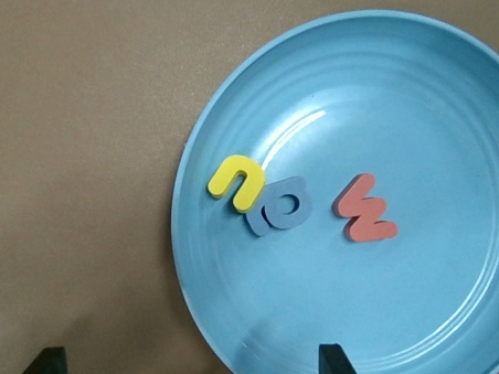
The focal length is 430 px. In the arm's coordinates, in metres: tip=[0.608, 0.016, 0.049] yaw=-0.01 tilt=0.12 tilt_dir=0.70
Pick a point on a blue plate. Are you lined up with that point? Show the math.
Blue plate: pixel (385, 94)
Where the gripper would land: (191, 327)
Offset right in the image ≈ 0.101 m
Offset up in the image ≈ 0.109 m
Image right, in the arm's axes = (cos(yaw), sin(yaw)) = (cos(-0.01), sin(-0.01)) = (1.000, -0.010)
Image up, in the arm's axes = (-sin(yaw), cos(yaw)) = (0.010, 1.000)
Move = offset right × image right + offset up × image up = 0.101 × (1.000, -0.010) + 0.109 × (0.010, 1.000) = (0.102, 0.108) m
New position = tip + move = (0.608, 0.016) + (0.102, 0.108) = (0.710, 0.124) m
Distance to move = √(0.102² + 0.108²) = 0.149 m
Lined up (within 0.02 m)? 0.149 ≥ 0.02, so no
